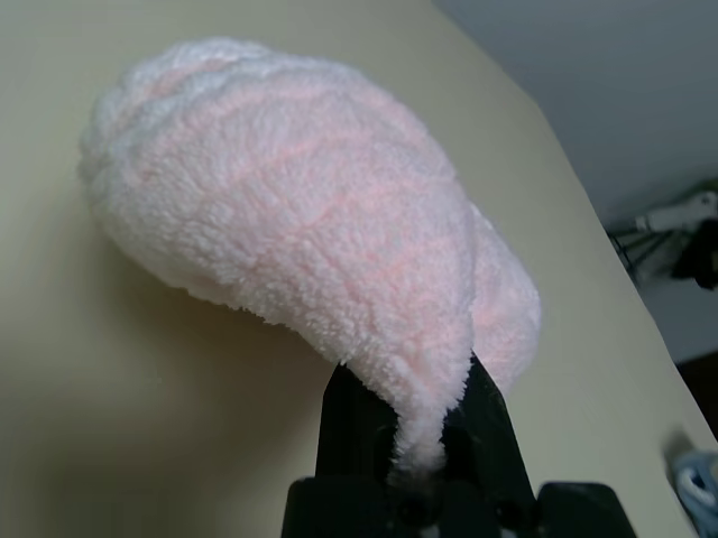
The spot at (578, 102) is farther from the camera than the spot at (296, 520) by 1098 millimeters.
The depth of the spot at (238, 398) exceeds that of the spot at (358, 146) by 102 millimeters.
The depth of the spot at (659, 246) is 2008 millimeters.
The Euclidean distance from the spot at (238, 398) to the spot at (578, 102) measures 1263 millimeters.
The estimated depth of the spot at (587, 416) from the camera is 392 millimeters.
Measured from the camera, the spot at (98, 232) is 186 millimeters away.
